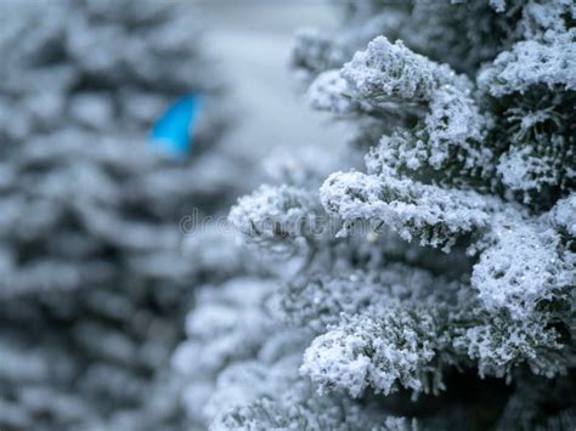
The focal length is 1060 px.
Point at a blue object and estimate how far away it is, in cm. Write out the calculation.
Pixel: (176, 126)
Opposite edges: (164, 153), (192, 94)
Apparent size = sqrt((192 - 164)^2 + (153 - 94)^2) = 65 px
Actual size ≈ 8.0 cm
Distance from the camera = focal length * actual size / apparent size = 1060 * 8.0 / 65 = 130.5 cm
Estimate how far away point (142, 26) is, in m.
1.313
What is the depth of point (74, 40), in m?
1.248
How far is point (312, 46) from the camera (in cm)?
86.3
